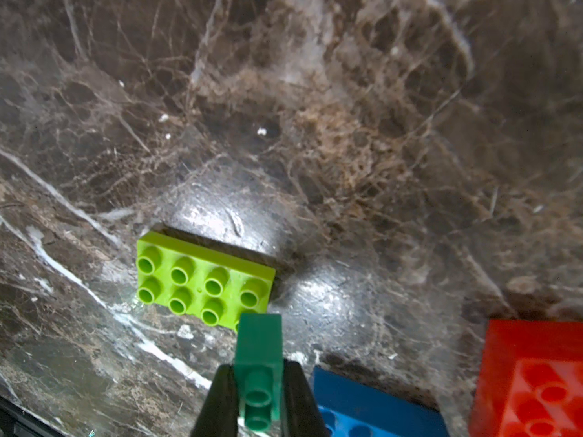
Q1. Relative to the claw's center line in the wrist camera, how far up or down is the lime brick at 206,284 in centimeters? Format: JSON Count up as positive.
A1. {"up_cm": 1.6}

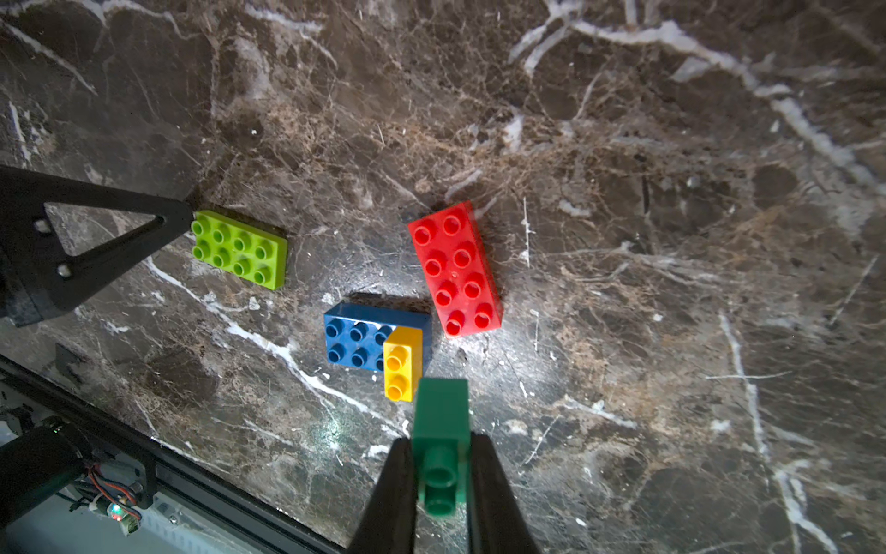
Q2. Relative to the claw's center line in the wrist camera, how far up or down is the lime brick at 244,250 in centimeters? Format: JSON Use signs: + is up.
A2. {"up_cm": 1.3}

